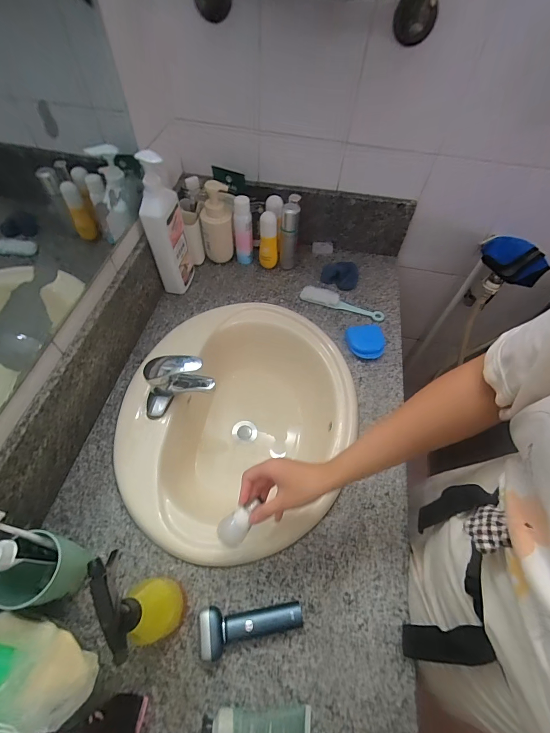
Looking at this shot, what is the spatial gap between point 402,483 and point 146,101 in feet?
3.12

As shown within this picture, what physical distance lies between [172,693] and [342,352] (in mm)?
622

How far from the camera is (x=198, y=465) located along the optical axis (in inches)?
28.91

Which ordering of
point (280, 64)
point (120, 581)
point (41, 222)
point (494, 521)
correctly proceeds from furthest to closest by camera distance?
point (41, 222) → point (280, 64) → point (120, 581) → point (494, 521)

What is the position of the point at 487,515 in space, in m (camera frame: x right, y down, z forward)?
(0.194, 0.136, 0.300)

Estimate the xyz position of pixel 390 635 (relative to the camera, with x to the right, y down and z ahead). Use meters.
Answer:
(0.164, 0.382, 0.466)

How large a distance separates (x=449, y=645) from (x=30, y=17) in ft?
4.00

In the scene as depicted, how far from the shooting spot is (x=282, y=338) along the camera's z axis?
796 millimetres

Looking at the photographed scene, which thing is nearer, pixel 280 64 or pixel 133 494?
pixel 133 494

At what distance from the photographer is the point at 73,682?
0.38 m

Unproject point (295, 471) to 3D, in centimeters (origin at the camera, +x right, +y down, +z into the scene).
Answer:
(2.8, 14.3, 44.5)

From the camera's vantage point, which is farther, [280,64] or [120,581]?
[280,64]

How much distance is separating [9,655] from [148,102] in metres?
0.99

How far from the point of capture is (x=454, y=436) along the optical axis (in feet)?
1.30

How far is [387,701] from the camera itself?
0.43m

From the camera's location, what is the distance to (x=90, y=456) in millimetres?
596

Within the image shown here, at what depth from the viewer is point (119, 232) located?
2.246 ft

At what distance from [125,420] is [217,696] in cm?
44.7

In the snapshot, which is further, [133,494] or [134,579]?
[133,494]

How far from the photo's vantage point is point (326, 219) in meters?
0.86

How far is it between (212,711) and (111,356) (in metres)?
0.57

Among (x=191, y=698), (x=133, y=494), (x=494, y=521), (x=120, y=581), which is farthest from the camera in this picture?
(x=133, y=494)

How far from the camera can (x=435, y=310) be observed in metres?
1.05
